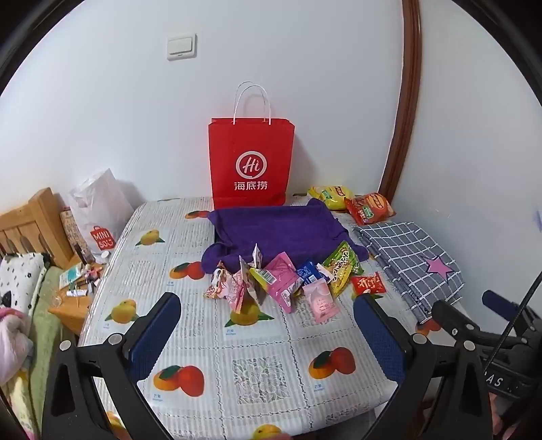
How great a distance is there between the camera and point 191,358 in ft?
0.899

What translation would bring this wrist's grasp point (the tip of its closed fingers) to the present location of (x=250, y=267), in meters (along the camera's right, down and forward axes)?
(-0.033, 0.024, 0.246)

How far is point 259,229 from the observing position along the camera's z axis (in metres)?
0.564

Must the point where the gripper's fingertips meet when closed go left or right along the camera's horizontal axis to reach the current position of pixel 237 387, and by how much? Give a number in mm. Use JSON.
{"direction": "left", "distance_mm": 46}

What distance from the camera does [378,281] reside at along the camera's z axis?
1.320ft

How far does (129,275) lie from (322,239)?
1.626 feet

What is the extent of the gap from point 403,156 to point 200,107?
0.774 meters

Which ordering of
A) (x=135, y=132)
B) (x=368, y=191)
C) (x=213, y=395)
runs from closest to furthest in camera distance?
1. (x=213, y=395)
2. (x=135, y=132)
3. (x=368, y=191)

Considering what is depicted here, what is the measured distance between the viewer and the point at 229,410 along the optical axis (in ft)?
0.701

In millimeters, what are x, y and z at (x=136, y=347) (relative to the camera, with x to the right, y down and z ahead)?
(-52, 44, 61)

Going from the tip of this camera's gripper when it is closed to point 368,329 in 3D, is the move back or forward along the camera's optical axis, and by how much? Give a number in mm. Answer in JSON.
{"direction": "back", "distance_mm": 40}

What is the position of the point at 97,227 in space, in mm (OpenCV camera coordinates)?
(-571, -25, 520)

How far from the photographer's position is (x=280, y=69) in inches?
18.93

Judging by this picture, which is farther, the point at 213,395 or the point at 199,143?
the point at 199,143

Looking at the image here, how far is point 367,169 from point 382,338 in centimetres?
83.6

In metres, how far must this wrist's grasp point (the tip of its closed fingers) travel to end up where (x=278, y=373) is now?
0.225

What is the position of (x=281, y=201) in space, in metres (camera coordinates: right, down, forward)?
(0.041, -0.107, 0.651)

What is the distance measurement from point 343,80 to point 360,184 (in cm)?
43.4

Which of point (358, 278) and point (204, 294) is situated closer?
point (204, 294)

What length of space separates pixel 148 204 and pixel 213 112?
0.388 meters

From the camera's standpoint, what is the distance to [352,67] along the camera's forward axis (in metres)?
0.488

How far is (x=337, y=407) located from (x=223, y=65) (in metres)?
0.821

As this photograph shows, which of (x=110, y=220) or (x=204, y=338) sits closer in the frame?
(x=204, y=338)

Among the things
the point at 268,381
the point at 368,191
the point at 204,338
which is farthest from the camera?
the point at 368,191

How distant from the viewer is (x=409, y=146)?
0.641m

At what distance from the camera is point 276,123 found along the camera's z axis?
567mm

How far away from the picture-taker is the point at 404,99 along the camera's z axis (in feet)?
1.782
